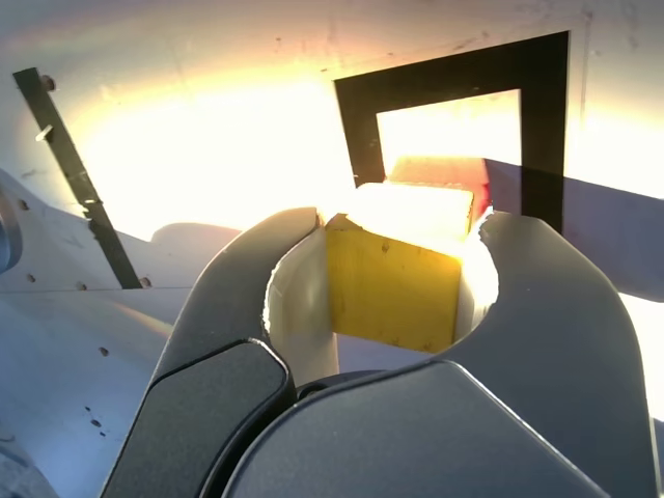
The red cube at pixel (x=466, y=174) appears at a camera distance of 18.9 centimeters.
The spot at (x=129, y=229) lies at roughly 26.7 centimeters from the camera.
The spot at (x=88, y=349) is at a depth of 34.7 centimeters.
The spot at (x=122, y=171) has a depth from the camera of 24.6 centimeters.
